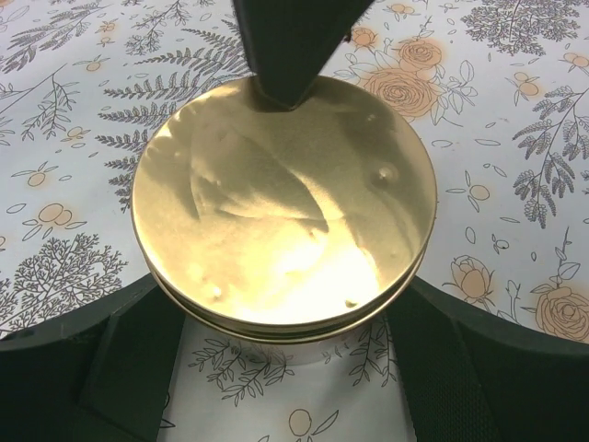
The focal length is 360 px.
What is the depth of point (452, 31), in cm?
24.0
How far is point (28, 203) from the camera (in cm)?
17.3
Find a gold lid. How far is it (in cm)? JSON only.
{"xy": [279, 221], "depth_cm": 8.9}
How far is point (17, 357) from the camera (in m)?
0.055
